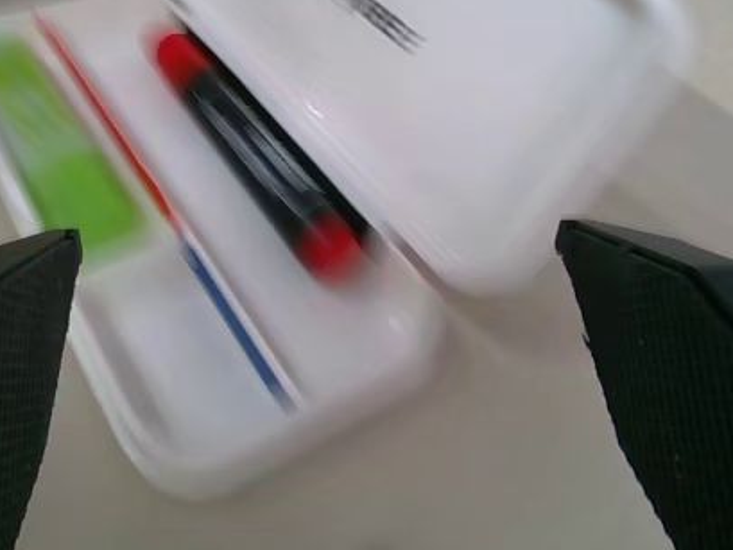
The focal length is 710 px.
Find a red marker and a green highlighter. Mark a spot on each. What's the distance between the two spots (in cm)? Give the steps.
Red marker: pixel (319, 237), depth ~ 20.5 cm
Green highlighter: pixel (72, 183), depth ~ 22.2 cm
Gap in the image plane ~ 7.8 cm
Depth gap = 22.2 - 20.5 = 1.7 cm
Distance = sqrt(gap in the image plane**2 + depth gap**2) = sqrt(7.8**2 + 1.7**2) = 8.0 cm
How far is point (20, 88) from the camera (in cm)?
24.9
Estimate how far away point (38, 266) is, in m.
0.085
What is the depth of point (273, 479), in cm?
17.0
